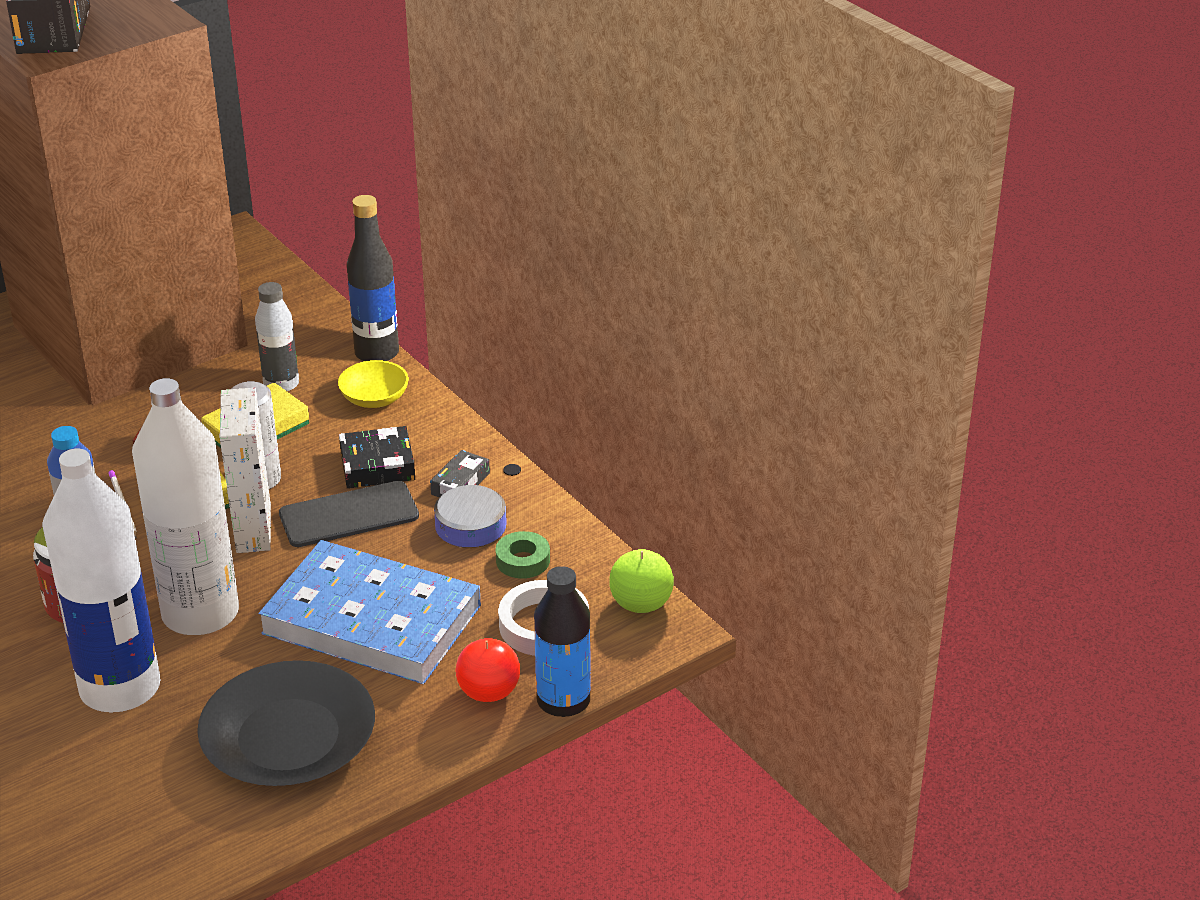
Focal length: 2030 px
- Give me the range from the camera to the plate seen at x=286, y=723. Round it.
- 2.2 m
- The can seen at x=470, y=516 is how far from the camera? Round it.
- 2.4 m
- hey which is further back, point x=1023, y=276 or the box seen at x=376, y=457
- Point x=1023, y=276
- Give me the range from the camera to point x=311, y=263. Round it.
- 4.1 m
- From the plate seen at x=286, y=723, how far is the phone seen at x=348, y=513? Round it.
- 0.4 m
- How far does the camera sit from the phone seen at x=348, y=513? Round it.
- 2.4 m
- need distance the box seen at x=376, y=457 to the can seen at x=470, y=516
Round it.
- 0.2 m
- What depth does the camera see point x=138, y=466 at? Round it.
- 2.2 m
